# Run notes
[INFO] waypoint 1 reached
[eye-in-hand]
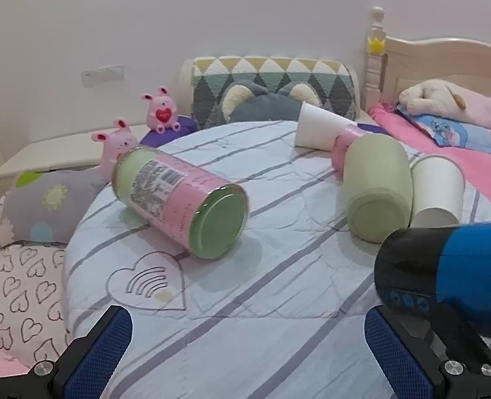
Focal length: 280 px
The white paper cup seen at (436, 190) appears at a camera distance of 22.1 centimetres.
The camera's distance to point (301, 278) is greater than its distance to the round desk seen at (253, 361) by 6.0 centimetres.
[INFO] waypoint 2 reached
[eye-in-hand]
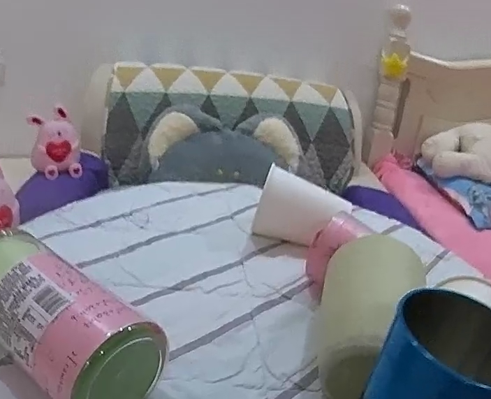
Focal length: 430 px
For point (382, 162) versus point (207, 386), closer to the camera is point (207, 386).
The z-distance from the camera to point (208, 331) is 28.3 centimetres.
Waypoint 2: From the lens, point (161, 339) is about 20.9 centimetres away.
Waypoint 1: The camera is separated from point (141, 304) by 18.5 centimetres.
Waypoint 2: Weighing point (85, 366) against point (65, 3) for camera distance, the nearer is point (85, 366).
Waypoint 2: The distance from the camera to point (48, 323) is 18.5 centimetres.
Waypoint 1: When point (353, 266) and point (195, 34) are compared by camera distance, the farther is point (195, 34).
